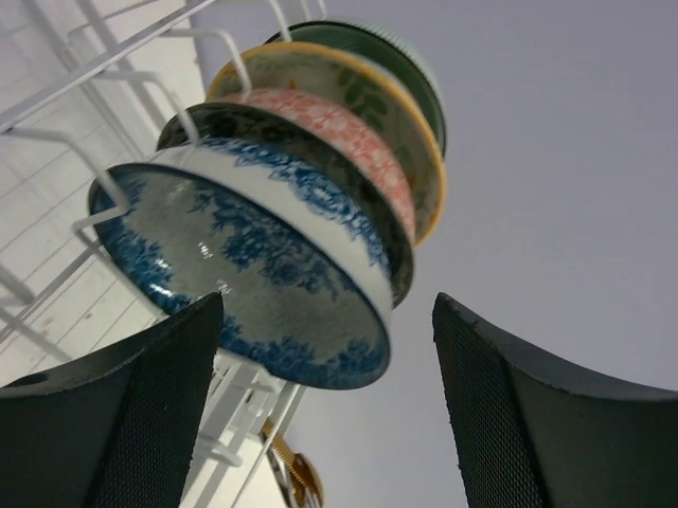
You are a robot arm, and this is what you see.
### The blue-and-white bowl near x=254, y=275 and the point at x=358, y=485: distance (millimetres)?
571 mm

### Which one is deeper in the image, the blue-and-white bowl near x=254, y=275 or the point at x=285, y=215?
the blue-and-white bowl near x=254, y=275

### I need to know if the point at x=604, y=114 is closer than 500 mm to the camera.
yes

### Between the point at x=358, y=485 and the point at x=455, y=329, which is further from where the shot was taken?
the point at x=358, y=485

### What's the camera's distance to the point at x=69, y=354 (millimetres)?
363 mm

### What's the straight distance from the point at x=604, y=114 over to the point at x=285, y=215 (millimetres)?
310 mm

